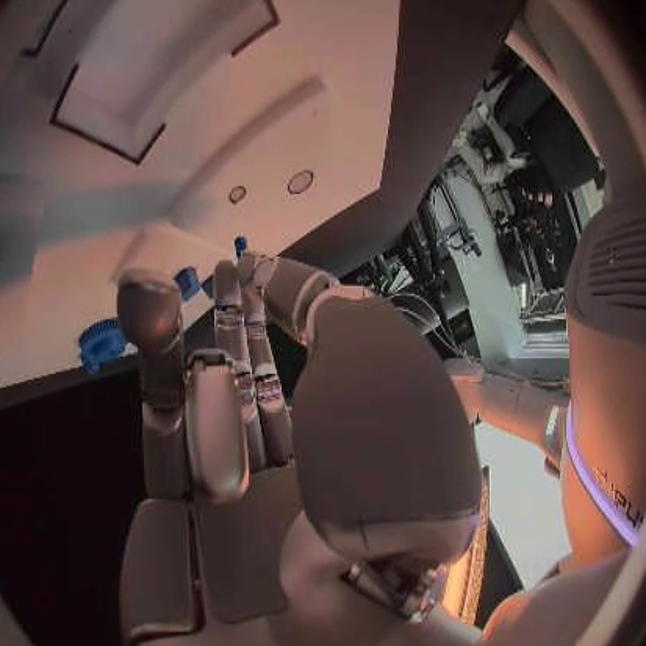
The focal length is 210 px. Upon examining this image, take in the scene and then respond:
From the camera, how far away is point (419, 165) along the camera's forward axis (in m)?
0.232

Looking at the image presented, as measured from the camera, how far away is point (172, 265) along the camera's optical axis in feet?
0.477

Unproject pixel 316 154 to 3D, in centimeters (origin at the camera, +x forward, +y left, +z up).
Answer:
(13.6, 0.3, 9.8)

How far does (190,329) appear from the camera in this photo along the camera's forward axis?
1.049 feet

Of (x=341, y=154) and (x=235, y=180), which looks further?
(x=341, y=154)

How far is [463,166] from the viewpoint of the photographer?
2.105 m

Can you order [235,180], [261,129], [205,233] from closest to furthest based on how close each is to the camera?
[261,129] → [235,180] → [205,233]

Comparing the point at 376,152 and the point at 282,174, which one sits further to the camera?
the point at 376,152

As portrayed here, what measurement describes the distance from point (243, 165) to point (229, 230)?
0.199 ft

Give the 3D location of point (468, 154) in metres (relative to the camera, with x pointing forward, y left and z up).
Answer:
(1.681, -1.539, 1.418)

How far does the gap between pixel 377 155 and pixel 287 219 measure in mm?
102

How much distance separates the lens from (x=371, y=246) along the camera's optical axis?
0.508 m

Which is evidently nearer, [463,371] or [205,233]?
[205,233]

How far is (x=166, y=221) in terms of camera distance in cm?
10.8

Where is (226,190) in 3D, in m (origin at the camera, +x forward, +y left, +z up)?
(0.116, 0.060, 0.069)

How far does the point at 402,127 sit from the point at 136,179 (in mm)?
200

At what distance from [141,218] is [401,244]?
65.2cm

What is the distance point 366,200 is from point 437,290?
1.415 ft

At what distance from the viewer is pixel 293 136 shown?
0.360 feet

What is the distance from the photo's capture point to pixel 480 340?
229.4 cm

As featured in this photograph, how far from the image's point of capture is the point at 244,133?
9.2 centimetres

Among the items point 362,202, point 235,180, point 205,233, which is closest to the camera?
point 235,180

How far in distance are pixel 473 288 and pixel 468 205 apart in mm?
832
